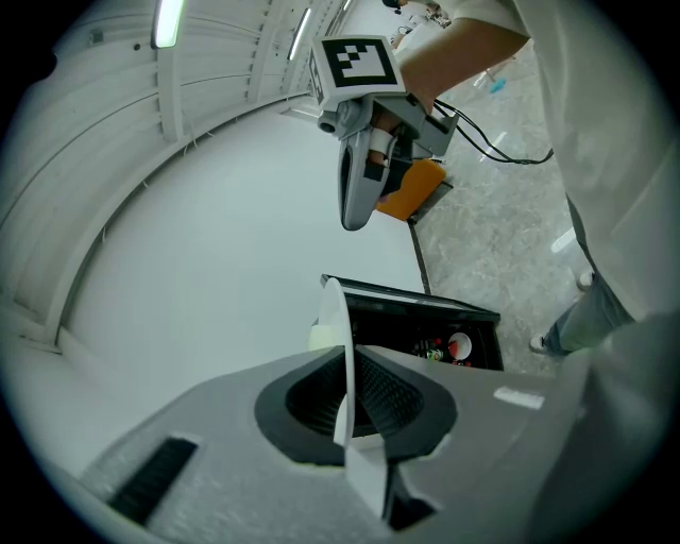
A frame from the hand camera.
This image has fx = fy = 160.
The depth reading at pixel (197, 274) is 0.734 metres.
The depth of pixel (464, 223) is 1.112 metres.
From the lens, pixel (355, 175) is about 0.137 metres away.
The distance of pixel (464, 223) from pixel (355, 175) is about 1.421 metres.
